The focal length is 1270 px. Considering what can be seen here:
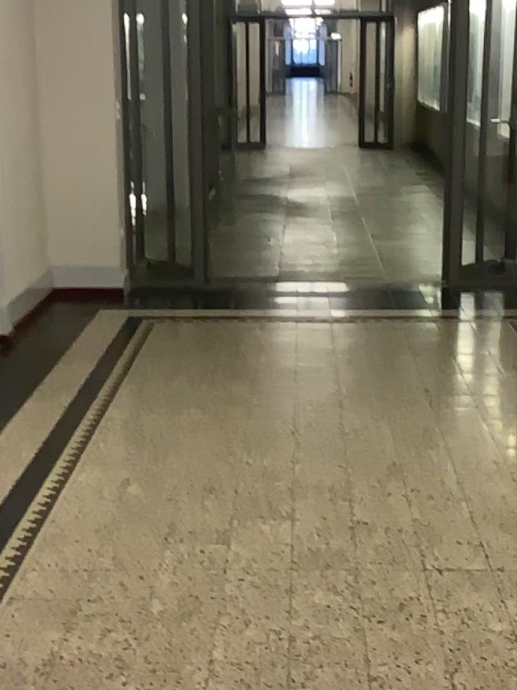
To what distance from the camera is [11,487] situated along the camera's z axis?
4.48 metres

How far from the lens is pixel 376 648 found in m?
3.30

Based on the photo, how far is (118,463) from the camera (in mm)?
4733

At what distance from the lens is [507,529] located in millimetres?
4071

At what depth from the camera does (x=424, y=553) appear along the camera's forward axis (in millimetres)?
3899
